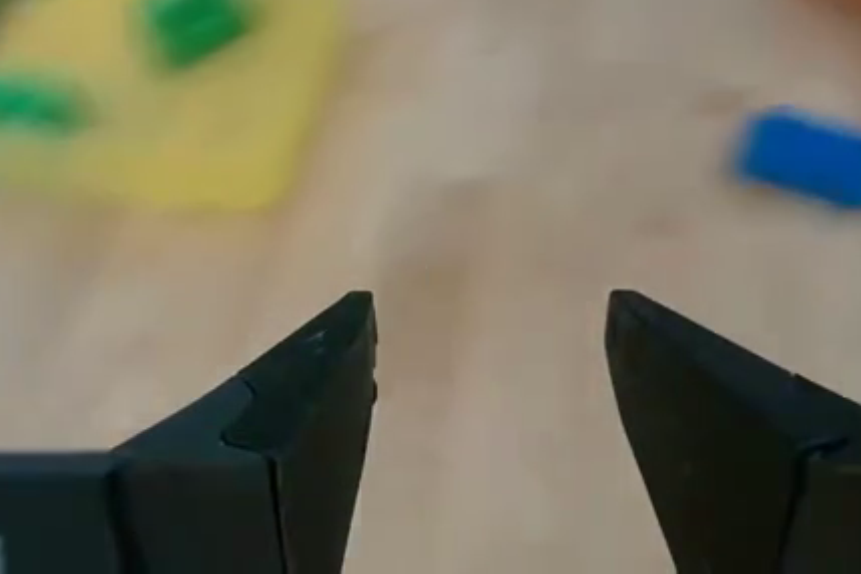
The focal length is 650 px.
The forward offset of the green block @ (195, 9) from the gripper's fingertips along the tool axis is 30.0 cm.
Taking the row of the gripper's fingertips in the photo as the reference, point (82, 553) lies below it.
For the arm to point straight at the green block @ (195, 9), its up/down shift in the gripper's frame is 4.2 cm up.
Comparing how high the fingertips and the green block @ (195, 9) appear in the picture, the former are lower.
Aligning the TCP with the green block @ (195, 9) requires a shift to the left.
